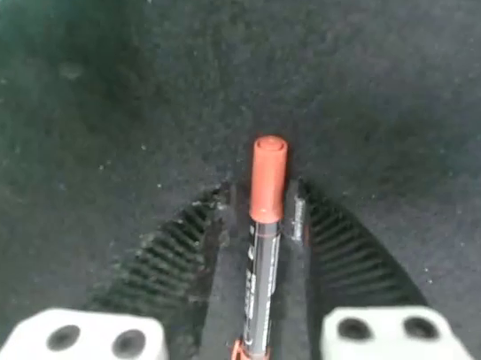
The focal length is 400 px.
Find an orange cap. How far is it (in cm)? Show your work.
Location: (271, 148)
Edges: (264, 223), (271, 136)
Size in the image = sqrt((271 - 264)**2 + (223 - 136)**2) = 87 px
Real size ~ 3.1 cm
Distance from the camera = focal length * real size / size in the image = 400 * 3.1 / 87 = 14.3 cm
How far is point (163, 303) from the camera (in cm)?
8.7
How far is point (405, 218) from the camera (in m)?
0.149
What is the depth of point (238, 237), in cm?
15.6
